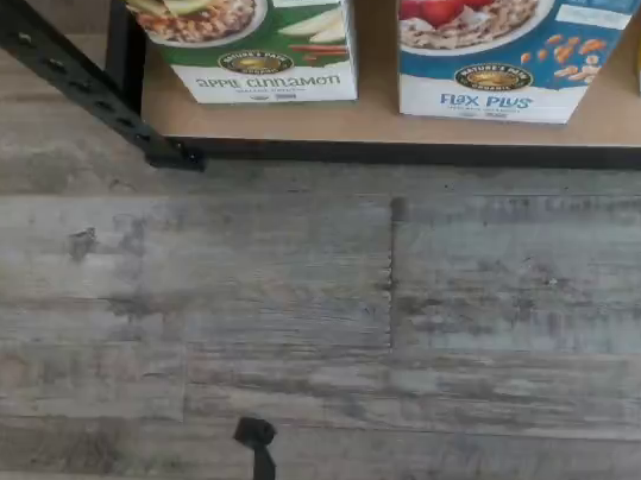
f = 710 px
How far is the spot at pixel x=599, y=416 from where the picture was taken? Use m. 0.579 m
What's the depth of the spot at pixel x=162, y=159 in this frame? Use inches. 24.8 in
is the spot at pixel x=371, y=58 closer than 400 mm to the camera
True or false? false
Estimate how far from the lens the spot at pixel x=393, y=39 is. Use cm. 56.5 cm
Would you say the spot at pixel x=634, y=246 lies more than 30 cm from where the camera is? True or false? true
